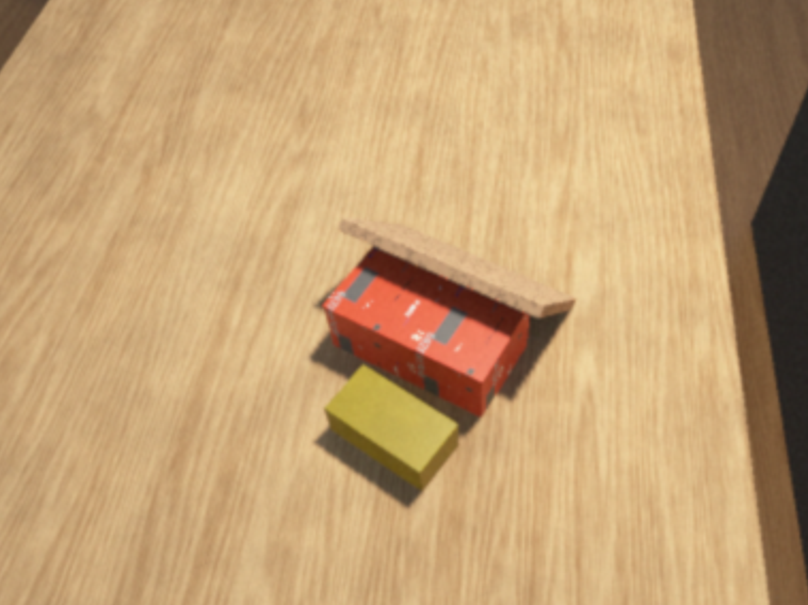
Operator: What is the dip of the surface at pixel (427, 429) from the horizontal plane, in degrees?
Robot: Around 0°
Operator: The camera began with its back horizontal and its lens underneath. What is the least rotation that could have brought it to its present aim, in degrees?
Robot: Around 37°
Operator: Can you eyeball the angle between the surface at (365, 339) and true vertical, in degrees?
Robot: Around 1°
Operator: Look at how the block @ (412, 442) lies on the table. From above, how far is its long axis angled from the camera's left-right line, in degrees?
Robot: Around 38°
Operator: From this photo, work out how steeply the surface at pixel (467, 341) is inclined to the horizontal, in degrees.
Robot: Around 0°
